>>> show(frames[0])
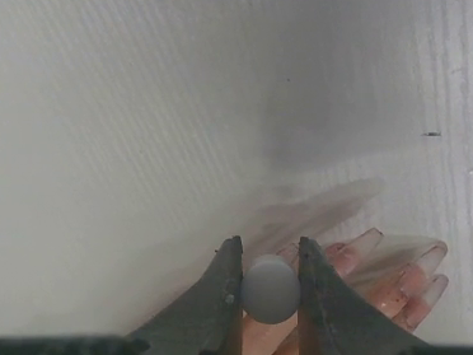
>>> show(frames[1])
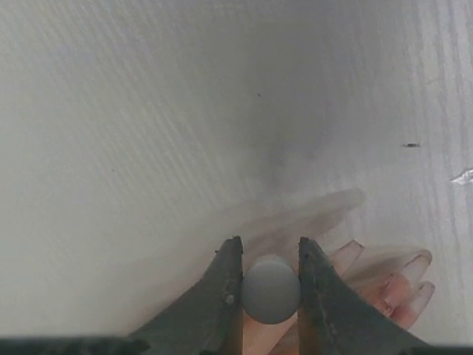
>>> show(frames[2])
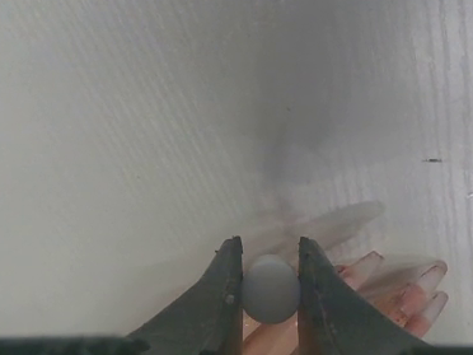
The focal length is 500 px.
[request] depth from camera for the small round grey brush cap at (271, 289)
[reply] 12.1 centimeters
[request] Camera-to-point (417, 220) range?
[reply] 16.5 centimeters
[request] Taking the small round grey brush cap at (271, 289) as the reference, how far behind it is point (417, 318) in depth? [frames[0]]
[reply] 6.0 centimeters
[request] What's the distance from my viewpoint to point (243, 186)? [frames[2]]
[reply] 17.2 centimeters
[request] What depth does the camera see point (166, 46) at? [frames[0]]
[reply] 15.5 centimeters
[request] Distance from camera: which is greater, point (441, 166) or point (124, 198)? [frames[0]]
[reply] point (124, 198)
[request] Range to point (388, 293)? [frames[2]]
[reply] 17.9 centimeters
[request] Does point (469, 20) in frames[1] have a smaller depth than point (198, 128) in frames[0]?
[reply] yes
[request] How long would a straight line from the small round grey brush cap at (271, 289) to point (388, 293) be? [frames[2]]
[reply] 7.7 centimeters
